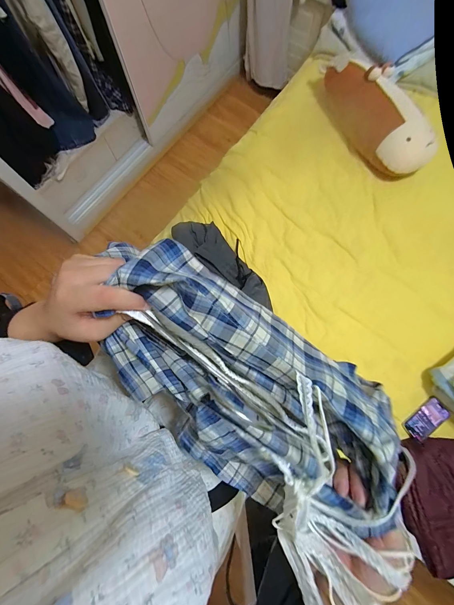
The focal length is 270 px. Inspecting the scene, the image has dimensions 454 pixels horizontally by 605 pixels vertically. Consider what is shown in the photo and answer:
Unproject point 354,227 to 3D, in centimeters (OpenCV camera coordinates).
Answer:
(46.6, -27.7, 98.2)

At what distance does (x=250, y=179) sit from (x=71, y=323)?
3.119ft

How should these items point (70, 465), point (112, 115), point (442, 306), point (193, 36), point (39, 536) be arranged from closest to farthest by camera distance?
point (39, 536)
point (70, 465)
point (442, 306)
point (193, 36)
point (112, 115)

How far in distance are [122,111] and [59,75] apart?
34.4 centimetres

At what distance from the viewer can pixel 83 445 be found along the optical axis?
0.211 m

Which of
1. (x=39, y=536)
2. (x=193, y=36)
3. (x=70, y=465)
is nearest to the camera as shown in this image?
(x=39, y=536)

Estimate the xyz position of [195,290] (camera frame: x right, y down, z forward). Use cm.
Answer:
(-2.8, -1.1, 23.3)

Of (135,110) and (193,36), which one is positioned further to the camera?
(135,110)

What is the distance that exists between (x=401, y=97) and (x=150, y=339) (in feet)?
3.918

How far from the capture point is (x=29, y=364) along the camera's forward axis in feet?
0.725

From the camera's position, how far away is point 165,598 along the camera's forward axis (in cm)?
17.2

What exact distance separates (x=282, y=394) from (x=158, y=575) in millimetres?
167

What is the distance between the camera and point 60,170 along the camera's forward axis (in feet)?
4.794

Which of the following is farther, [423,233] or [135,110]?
[135,110]

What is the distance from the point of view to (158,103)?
1511mm

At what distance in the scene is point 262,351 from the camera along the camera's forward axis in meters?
0.255

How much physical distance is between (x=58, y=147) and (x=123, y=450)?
179.7 cm

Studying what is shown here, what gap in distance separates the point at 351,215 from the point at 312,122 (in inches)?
18.33

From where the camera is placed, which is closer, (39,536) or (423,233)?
(39,536)

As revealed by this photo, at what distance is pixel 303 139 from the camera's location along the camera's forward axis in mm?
1090

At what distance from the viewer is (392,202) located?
101.7cm

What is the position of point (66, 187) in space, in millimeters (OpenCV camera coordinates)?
(-969, -691, 1614)

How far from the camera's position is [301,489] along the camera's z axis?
0.235 metres
